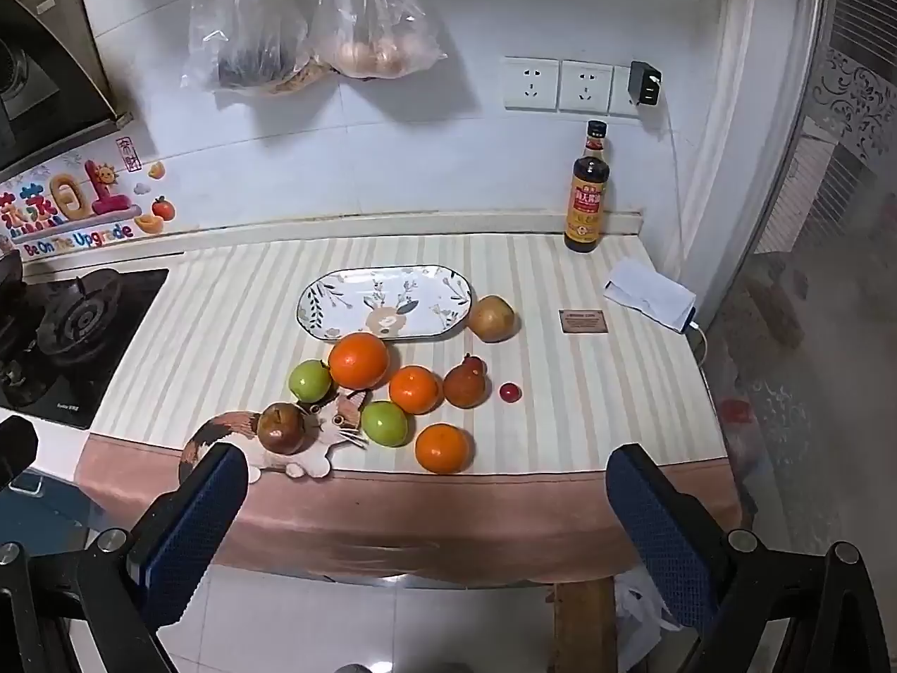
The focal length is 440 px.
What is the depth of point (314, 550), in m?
0.505
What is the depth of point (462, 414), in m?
0.571
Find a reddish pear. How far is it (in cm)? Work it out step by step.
Position in the image: (468, 380)
Edge pixels: (452, 368), (484, 400)
Apparent size = sqrt((484 - 452)^2 + (400 - 368)^2) = 45 px
Physical size ≈ 6.0 cm
Depth = focal length * physical size / apparent size = 440 * 6.0 / 45 = 58.7 cm
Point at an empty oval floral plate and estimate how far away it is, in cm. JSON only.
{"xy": [385, 301], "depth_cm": 71.3}
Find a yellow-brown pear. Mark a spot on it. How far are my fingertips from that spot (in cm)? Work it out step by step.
Where the fingertips would meet: pixel (430, 442), depth ≈ 12.9 cm
Yellow-brown pear: pixel (492, 316), depth ≈ 61.8 cm
Forward = object depth - fingertip depth = 61.8 - 12.9 = 48.9 cm
Right of the fingertips ≈ 9.2 cm
Down from the fingertips ≈ -4.4 cm
Total distance = sqrt(forward^2 + right^2 + down^2) = sqrt(48.9^2 + 9.2^2 + (-4.4)^2) = 50.0 cm
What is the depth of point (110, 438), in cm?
55.8
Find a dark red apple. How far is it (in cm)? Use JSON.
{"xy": [282, 426], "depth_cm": 51.3}
